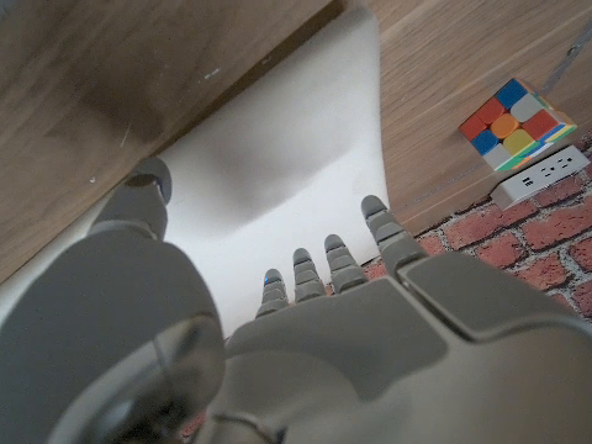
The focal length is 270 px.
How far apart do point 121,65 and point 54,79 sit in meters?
0.03

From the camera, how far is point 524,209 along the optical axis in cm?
68.2

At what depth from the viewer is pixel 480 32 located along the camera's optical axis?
0.21m

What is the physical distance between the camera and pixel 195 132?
14.8cm

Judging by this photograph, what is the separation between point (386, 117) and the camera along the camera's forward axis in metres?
0.24

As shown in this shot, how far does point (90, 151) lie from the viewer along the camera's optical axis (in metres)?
0.14

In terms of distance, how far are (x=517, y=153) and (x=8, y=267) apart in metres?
0.43

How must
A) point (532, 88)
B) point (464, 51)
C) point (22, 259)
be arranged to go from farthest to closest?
point (532, 88)
point (464, 51)
point (22, 259)

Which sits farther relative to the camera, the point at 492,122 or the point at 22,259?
the point at 492,122

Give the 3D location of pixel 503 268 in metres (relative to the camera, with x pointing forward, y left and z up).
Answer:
(0.664, -0.455, -0.096)

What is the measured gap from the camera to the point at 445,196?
21.39 inches

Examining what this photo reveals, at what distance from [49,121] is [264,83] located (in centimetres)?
10.3

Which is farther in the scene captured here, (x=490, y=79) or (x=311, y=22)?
(x=490, y=79)

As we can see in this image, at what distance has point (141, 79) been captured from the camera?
0.395 feet

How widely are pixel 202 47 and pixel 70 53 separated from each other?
52 millimetres

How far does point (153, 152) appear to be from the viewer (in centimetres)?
15.5

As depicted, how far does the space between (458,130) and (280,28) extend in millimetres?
257

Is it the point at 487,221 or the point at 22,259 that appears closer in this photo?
the point at 22,259

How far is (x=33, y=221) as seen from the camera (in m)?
0.15

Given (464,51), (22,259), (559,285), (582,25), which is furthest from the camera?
(559,285)

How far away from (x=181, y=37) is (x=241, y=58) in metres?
0.03

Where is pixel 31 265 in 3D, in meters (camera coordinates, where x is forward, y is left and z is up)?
(0.175, 0.189, -0.029)

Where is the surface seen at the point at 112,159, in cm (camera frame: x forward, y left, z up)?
(14.6, 10.4, 3.3)
